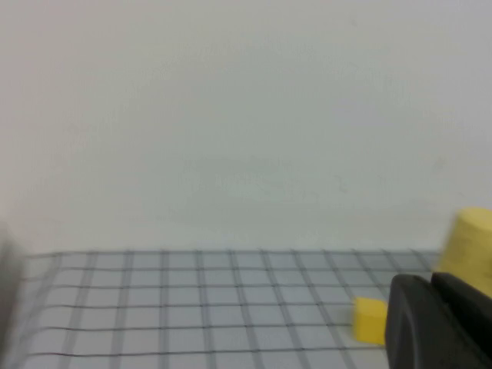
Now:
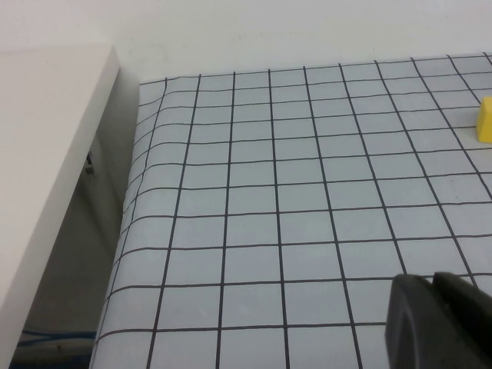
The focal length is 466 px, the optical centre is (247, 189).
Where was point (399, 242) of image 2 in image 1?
out of view
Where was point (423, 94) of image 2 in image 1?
[305, 288]
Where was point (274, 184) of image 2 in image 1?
out of view
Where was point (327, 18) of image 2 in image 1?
[222, 211]
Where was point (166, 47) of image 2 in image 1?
[61, 222]
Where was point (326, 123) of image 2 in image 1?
[215, 312]
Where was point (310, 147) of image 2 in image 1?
[197, 339]
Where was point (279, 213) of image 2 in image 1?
out of view
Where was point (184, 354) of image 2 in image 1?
out of view
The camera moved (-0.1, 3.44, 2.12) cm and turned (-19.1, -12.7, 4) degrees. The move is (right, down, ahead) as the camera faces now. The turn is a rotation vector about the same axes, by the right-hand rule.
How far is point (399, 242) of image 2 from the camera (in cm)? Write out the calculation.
In image 1: out of view, so can't triangulate
Depth by eye ≈ 43.1 cm
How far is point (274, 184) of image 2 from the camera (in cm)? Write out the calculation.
In image 1: out of view, so can't triangulate
Depth by eye ≈ 50.3 cm
